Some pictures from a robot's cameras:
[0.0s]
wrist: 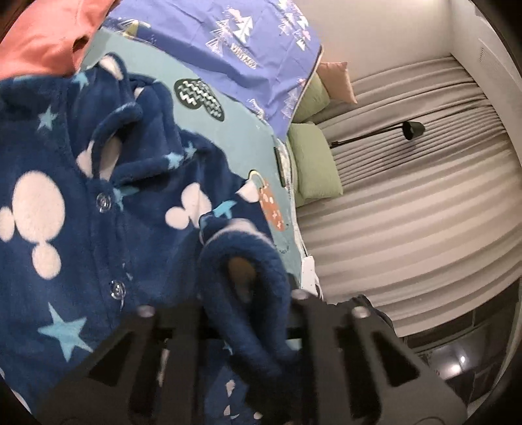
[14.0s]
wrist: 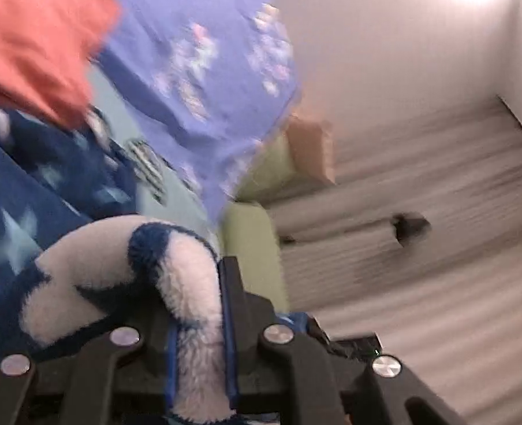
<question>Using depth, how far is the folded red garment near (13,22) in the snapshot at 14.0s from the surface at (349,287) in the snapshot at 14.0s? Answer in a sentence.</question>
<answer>The Euclidean distance from the folded red garment near (13,22) in the snapshot at 14.0s to the surface at (349,287) in the snapshot at 14.0s measures 161.1 cm.</answer>
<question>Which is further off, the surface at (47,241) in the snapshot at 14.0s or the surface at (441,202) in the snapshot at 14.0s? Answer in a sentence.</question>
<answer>Of the surface at (47,241) in the snapshot at 14.0s and the surface at (441,202) in the snapshot at 14.0s, the more remote from the camera is the surface at (441,202) in the snapshot at 14.0s.</answer>
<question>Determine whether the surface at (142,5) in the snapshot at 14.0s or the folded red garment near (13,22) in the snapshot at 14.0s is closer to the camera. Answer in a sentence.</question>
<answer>Depth-wise, of the surface at (142,5) in the snapshot at 14.0s and the folded red garment near (13,22) in the snapshot at 14.0s, the nearer is the folded red garment near (13,22) in the snapshot at 14.0s.</answer>
